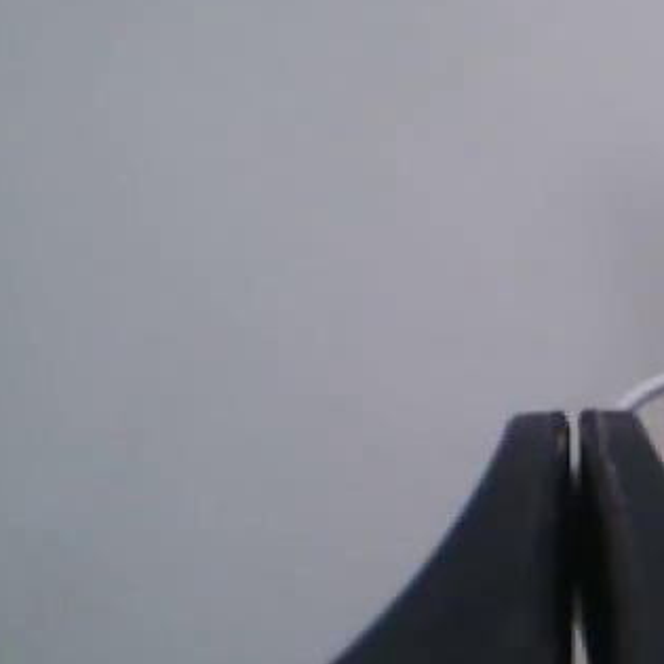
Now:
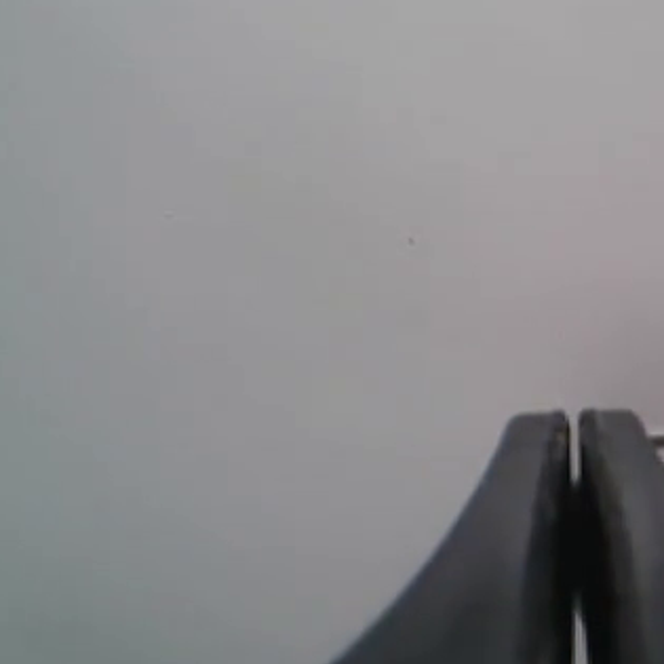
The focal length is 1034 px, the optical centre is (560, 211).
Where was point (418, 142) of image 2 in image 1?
out of view
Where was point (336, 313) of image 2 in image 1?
out of view
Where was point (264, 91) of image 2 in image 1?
out of view
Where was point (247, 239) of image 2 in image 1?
out of view
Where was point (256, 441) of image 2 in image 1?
out of view
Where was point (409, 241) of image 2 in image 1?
out of view
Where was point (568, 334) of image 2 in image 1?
out of view
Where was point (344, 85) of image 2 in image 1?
out of view
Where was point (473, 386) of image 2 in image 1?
out of view
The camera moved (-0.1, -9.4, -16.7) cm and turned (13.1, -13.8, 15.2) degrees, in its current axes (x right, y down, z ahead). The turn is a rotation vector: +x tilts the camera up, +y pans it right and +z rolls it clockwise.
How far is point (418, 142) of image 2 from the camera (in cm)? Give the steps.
Same point in image 1: out of view, so can't triangulate
Depth by eye ≈ 65.6 cm
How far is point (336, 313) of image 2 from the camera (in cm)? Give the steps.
Same point in image 1: out of view, so can't triangulate
Depth by eye ≈ 59.6 cm
